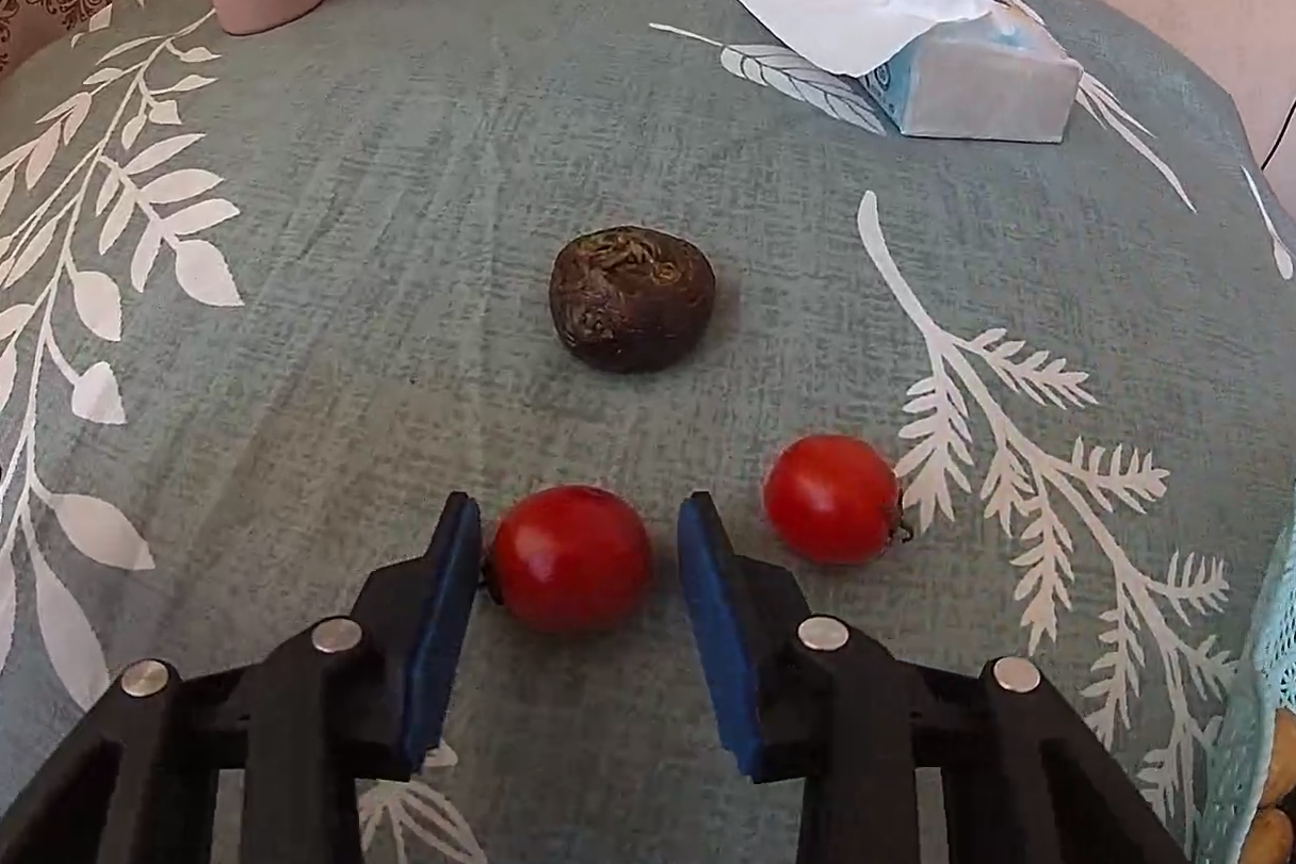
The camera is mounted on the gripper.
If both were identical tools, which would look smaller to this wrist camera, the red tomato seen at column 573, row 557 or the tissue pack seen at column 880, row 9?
the tissue pack
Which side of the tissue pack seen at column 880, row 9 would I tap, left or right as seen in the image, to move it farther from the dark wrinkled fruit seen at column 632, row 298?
left
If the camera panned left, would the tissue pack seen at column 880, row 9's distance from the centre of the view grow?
yes
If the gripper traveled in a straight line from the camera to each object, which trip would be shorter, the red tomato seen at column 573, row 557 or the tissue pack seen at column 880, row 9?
the red tomato
